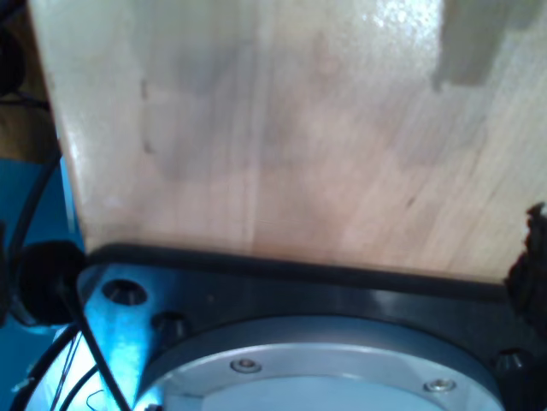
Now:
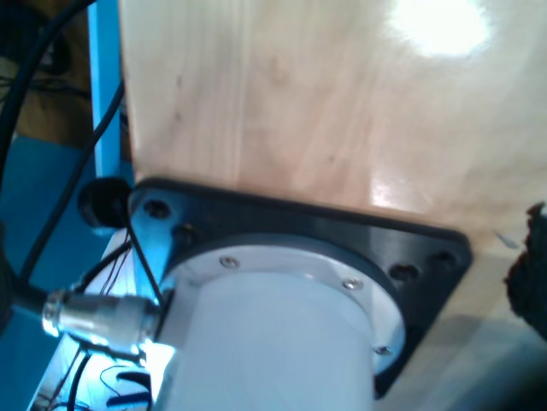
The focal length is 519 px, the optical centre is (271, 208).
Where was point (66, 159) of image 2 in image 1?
[33, 178]
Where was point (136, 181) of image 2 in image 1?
[87, 251]
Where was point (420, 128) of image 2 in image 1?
out of view
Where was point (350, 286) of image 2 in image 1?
[436, 388]
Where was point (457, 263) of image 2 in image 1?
out of view
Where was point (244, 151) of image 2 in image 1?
[263, 197]
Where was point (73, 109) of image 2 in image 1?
[37, 122]
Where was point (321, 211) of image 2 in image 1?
[387, 279]
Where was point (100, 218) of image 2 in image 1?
[34, 314]
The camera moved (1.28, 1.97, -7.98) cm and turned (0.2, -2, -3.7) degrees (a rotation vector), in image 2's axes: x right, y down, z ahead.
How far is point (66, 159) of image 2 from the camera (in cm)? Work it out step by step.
Same point in image 1: (33, 178)
Lens distortion: small
Without the rotation = (33, 178) rotated by (-0.2, 2, 3.7) degrees = (57, 166)
Parallax in x = 57 - 66 = -9 px, too small to triangulate
Estimated depth ≈ 118.8 cm
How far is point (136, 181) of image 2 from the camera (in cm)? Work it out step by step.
Same point in image 1: (87, 251)
Lens distortion: small
Without the rotation = (87, 251) rotated by (-0.2, 2, 3.7) degrees = (105, 241)
Parallax in y = 241 - 181 = 60 px
Pixels from centre = 241 - 208 = 33 px
Depth = (focal length * move down - pixels from centre * move ahead) / parallax = (519 * 1.97 - 33 * (-7.98)) / 60 = (1022.43 - (-263.34)) / 60 = 1285.77 / 60 = 21.4 cm
